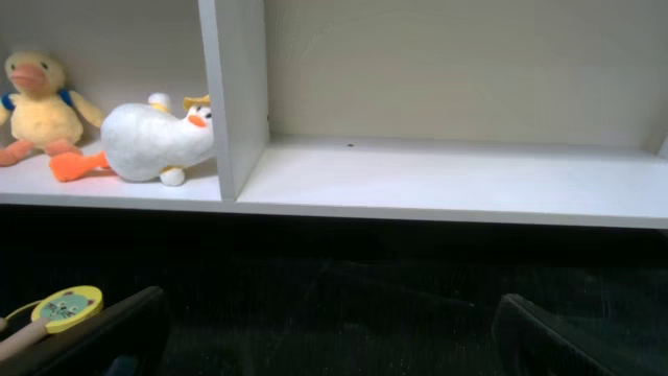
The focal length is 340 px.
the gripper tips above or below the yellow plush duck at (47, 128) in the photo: below
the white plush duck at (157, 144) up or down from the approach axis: down
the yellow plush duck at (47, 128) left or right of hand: left
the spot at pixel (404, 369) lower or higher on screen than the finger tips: lower
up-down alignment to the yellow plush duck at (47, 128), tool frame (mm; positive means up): -45
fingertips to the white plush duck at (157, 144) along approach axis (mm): 228
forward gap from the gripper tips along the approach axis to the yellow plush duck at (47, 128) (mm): 288
